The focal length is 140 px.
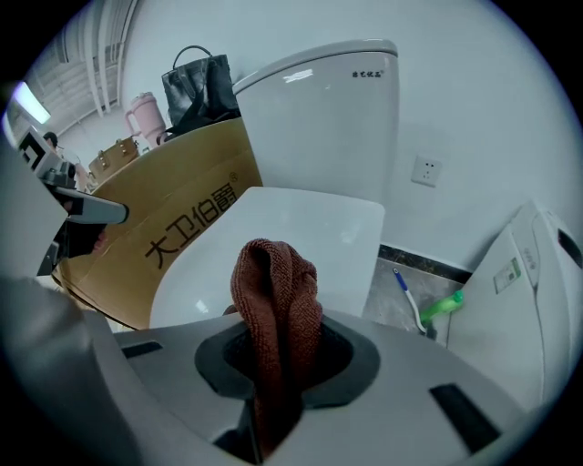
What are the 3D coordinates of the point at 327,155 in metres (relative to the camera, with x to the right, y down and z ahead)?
(0.071, -0.164, 0.253)

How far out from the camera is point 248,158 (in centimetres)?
45.8

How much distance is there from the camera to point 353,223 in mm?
218

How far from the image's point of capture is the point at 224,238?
27.6cm

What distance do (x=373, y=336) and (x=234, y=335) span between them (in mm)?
73

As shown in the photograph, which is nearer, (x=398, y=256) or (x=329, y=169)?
(x=329, y=169)

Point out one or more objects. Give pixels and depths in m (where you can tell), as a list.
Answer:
- single wall socket [424, 169]
- green-ended brush [444, 304]
- white ceramic toilet [301, 228]: 0.239 m

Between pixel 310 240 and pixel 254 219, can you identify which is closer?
pixel 310 240

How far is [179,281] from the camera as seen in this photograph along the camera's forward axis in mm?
222

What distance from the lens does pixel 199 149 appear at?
1.007ft

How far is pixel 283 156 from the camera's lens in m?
0.308

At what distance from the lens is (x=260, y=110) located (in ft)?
0.809

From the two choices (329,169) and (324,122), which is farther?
(329,169)

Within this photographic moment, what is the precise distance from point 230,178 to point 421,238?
2.515ft

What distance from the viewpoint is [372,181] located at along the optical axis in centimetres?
24.2

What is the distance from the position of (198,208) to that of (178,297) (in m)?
0.265

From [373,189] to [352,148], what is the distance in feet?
0.303

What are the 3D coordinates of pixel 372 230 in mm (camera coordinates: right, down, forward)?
(127, -8, 201)
